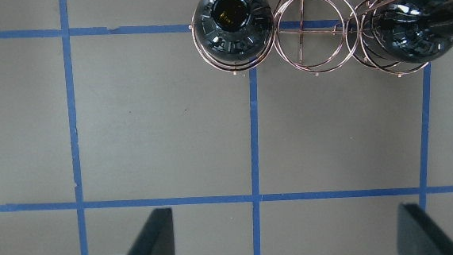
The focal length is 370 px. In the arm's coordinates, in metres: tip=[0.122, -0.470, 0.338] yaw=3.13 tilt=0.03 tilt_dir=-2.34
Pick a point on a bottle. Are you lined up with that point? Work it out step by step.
Bottle: at (233, 21)
Where the gripper would land: (259, 103)
Offset right in the image: about -0.023 m
Offset up in the image: about 0.090 m
Image right, in the arm's axes = (cos(yaw), sin(yaw)) = (cos(3.13), sin(3.13)) = (-1.000, 0.012)
Image up, in the arm's axes = (-sin(yaw), cos(yaw)) = (-0.012, -1.000)
Move = offset right * image right + offset up * image up = -0.023 * (-1.000, 0.012) + 0.090 * (-0.012, -1.000) = (0.022, -0.090) m
New position = tip + move = (0.122, -0.470) + (0.022, -0.090) = (0.144, -0.560) m
Length of the move = sqrt(0.022^2 + (-0.090)^2) = 0.093 m
Lined up (within 0.02 m)? 0.093 >= 0.02, so no
